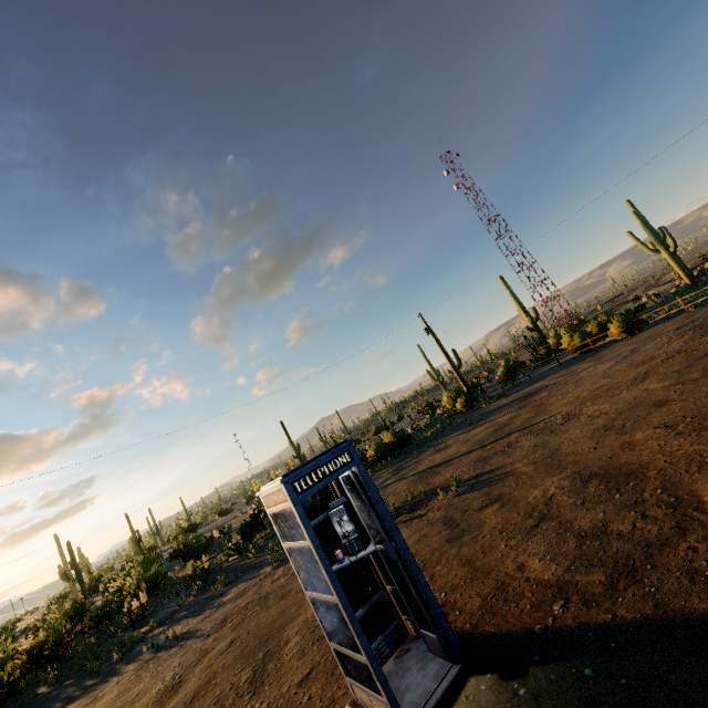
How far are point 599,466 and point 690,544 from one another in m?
3.13

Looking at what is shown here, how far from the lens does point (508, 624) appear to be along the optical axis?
4066mm

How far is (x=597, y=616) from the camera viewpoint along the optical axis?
139 inches

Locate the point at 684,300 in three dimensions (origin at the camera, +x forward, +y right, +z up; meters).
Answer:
(24.05, 22.43, 3.64)

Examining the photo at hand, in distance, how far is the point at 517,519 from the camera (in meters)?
6.37

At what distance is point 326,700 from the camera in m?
4.47

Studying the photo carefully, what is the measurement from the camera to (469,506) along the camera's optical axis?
8.26m

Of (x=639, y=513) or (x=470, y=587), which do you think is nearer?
(x=639, y=513)

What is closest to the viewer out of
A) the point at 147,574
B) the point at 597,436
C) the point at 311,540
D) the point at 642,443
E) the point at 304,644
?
the point at 311,540

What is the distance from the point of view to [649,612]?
3.30 metres

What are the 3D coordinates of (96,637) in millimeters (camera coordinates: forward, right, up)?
(16344, -11875, -13101)

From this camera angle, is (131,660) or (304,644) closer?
(304,644)

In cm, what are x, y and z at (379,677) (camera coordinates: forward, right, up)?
(337, 25, -308)

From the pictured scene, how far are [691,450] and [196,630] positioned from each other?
12.6 metres

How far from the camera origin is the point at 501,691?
334 cm

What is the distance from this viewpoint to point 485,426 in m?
17.1

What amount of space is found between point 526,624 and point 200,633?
9518 millimetres

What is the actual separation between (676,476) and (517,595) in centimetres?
295

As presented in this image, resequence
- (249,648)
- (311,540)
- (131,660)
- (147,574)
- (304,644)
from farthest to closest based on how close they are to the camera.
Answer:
(147,574) → (131,660) → (249,648) → (304,644) → (311,540)

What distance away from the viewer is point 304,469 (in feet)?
12.7

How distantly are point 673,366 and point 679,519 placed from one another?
7750 millimetres

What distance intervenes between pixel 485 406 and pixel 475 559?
19478mm
